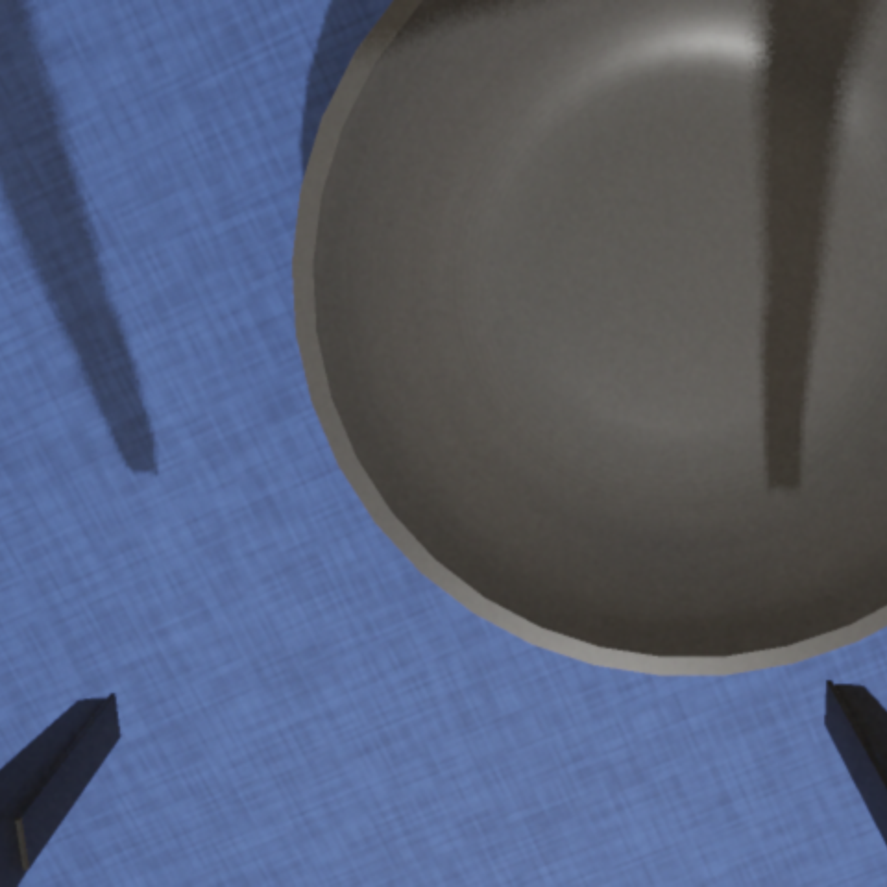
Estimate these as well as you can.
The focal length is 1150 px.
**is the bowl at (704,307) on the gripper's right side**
yes

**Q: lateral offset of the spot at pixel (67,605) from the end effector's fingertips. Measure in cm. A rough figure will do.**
7 cm to the left

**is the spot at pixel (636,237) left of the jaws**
no

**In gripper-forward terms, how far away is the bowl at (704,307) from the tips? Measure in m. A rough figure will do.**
approximately 0.04 m

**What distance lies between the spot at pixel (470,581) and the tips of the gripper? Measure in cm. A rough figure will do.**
approximately 2 cm

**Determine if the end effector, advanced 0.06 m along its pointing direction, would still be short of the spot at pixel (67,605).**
no

